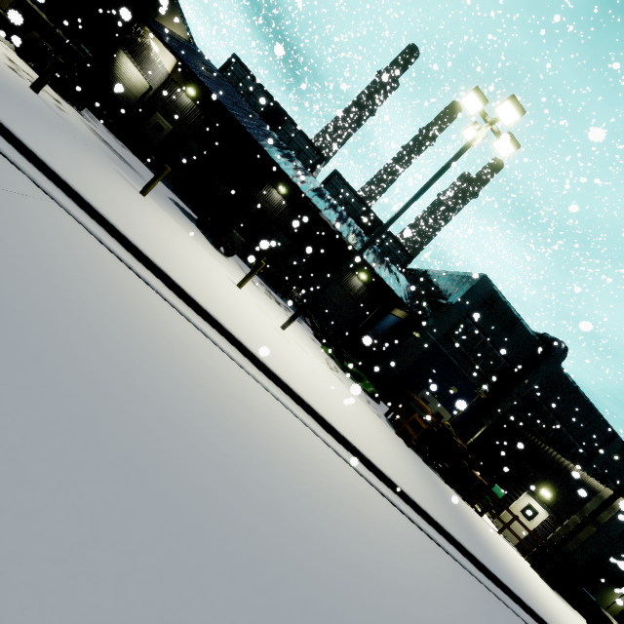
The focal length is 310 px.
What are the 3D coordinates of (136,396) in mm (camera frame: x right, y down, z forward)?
(-1713, 826, 3055)

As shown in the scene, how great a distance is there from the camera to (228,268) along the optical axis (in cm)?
1289

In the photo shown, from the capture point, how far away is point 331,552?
11.8ft

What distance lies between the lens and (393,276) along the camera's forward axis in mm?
23422

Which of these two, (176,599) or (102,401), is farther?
(102,401)

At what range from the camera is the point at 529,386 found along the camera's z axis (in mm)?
19828

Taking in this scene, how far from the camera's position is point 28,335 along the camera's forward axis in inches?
103

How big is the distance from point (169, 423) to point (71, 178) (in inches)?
199

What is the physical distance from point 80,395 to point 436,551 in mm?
7350

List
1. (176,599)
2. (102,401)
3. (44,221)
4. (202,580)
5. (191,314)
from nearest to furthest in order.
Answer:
(176,599) < (202,580) < (102,401) < (44,221) < (191,314)

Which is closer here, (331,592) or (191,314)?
(331,592)

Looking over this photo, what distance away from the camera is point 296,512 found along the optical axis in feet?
12.0

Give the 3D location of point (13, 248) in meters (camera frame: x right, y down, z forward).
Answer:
(-3.17, -0.68, 3.31)

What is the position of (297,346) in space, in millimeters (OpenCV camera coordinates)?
(-478, 1171, 10555)

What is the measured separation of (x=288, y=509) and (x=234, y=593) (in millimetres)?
1333

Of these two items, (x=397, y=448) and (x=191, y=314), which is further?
(x=397, y=448)

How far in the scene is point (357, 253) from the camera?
34.7ft

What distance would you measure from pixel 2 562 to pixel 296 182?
1986 cm

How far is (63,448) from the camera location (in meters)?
2.12

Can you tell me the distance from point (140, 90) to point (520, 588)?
105 ft

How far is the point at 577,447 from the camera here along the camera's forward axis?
2255cm

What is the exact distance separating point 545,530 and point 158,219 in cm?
2103

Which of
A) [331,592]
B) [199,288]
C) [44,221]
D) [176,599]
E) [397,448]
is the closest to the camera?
[176,599]
